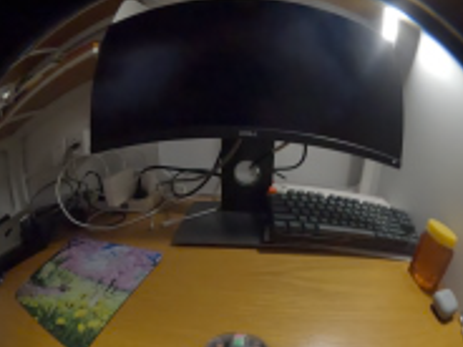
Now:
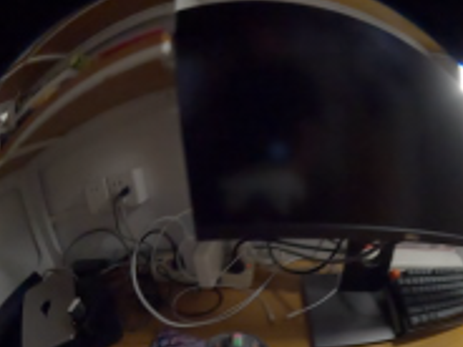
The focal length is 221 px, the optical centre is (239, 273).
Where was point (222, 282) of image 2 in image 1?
[128, 208]
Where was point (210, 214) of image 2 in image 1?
[98, 136]
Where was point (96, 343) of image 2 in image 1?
[31, 247]
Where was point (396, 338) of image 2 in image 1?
[261, 245]
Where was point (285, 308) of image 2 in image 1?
[165, 218]
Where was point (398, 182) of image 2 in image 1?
[226, 93]
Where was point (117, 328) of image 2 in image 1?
[47, 237]
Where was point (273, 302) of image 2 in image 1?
[160, 219]
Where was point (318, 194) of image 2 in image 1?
[158, 112]
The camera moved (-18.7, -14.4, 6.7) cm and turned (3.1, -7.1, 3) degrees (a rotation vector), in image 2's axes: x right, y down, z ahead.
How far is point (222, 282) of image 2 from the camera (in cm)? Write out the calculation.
Same point in image 1: (128, 208)
Lens distortion: too large to triangulate
Depth by eye ≈ 45.9 cm
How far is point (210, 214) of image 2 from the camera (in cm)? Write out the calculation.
Same point in image 1: (98, 136)
Lens distortion: too large to triangulate
Depth by eye ≈ 23.5 cm
